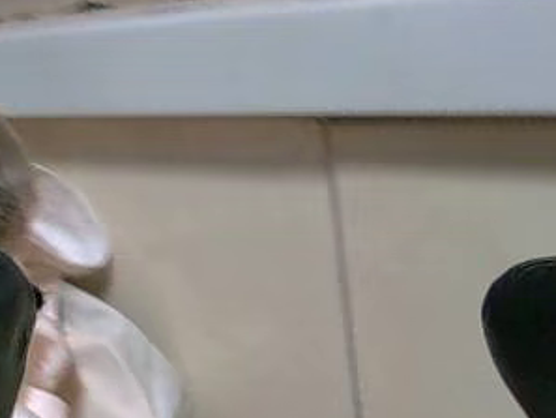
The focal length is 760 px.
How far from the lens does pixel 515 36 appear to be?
21.9cm

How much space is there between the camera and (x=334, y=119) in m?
0.267

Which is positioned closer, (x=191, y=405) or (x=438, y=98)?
(x=438, y=98)

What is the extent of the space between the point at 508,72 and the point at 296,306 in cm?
13.0

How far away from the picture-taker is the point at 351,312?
300 millimetres

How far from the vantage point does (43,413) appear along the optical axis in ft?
0.801

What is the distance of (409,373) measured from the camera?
0.981 feet

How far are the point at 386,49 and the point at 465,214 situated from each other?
6.2 cm

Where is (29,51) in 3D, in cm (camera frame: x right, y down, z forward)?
(-10.4, -6.5, 31.1)

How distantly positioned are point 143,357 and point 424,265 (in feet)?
0.396

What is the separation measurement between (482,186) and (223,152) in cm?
9.7

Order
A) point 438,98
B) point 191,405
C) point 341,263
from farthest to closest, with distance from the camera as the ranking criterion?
point 191,405, point 341,263, point 438,98

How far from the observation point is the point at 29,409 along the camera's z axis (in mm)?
240

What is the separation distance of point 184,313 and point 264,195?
0.080 metres

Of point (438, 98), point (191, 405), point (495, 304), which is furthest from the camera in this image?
point (191, 405)

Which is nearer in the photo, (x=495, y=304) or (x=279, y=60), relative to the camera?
(x=495, y=304)

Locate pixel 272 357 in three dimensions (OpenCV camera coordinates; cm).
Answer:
(-0.3, 6.4, 32.9)

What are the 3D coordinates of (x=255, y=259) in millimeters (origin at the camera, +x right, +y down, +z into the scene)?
(-9, 21, 310)

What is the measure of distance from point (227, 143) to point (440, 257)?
89 mm

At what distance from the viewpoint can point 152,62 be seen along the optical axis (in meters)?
0.283

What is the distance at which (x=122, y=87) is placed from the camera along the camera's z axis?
0.966 ft

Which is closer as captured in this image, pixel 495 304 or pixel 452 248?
pixel 495 304

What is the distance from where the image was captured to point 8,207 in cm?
25.9
